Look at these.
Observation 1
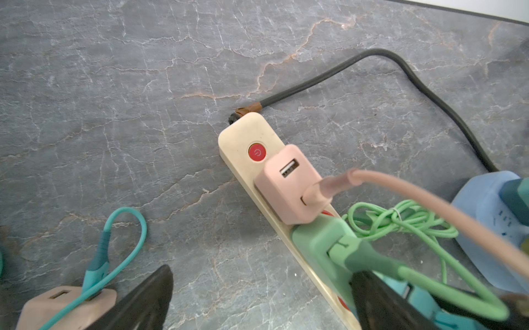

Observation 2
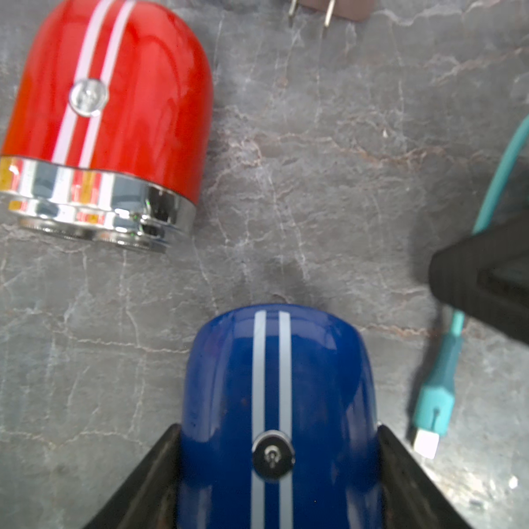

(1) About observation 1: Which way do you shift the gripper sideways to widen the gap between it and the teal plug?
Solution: right
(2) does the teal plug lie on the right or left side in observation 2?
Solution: right
